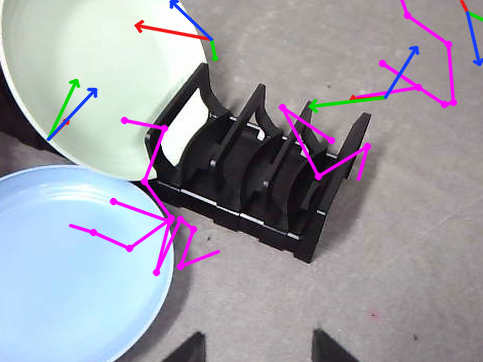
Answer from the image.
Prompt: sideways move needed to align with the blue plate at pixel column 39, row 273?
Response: 7.1 inches to the left

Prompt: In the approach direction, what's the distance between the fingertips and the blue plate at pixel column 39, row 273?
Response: Approximately 9.6 inches

